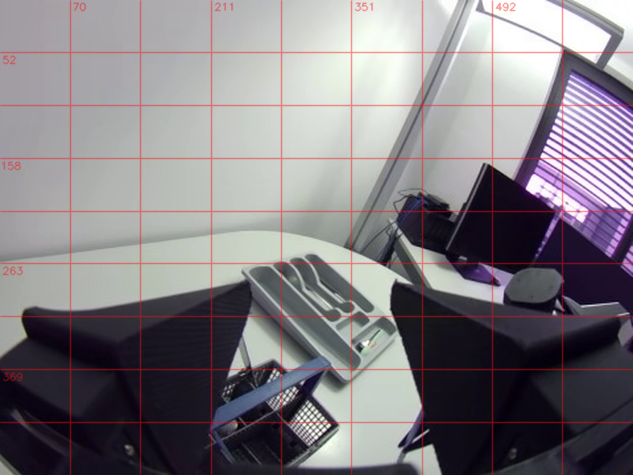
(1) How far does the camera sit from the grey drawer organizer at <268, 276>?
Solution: Approximately 76.3 cm
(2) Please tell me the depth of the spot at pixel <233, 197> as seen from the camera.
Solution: Approximately 89.0 cm
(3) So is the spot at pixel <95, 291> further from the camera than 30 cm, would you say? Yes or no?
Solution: Yes
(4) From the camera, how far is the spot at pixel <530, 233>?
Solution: Approximately 135.2 cm
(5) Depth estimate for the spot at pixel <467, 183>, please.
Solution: Approximately 205.2 cm
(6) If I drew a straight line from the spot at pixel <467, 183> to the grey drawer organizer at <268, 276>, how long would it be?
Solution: Approximately 188.1 cm
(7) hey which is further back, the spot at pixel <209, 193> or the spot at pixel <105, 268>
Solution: The spot at pixel <209, 193>
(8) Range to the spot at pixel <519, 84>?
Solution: Approximately 167.3 cm
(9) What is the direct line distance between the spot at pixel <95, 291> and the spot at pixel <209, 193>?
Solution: Approximately 42.7 cm
